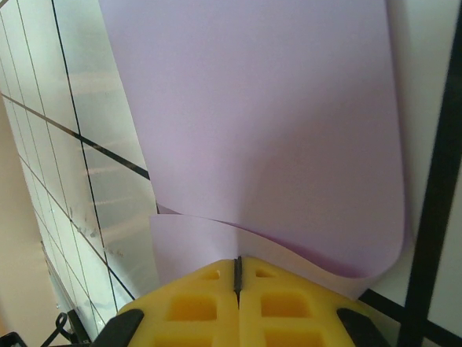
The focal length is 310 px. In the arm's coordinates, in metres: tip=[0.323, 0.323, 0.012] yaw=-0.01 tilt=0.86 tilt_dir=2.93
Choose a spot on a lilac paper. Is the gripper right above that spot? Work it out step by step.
Lilac paper: at (256, 71)
Spot straight below the gripper: (247, 271)
Offset right in the image ≈ 0.006 m
Offset up in the image ≈ 0.059 m
Image right, in the arm's axes = (cos(yaw), sin(yaw)) = (cos(-0.01), sin(-0.01)) = (1.000, -0.010)
Image up, in the arm's axes = (-sin(yaw), cos(yaw)) = (0.010, 1.000)
Move = offset right × image right + offset up × image up = 0.006 × (1.000, -0.010) + 0.059 × (0.010, 1.000) = (0.007, 0.059) m
Target = tip + move = (0.323, 0.323) + (0.007, 0.059) = (0.330, 0.382) m
Distance to move = √(0.007² + 0.059²) = 0.059 m
Lined up (within 0.02 m)? 0.059 ≥ 0.02, so no
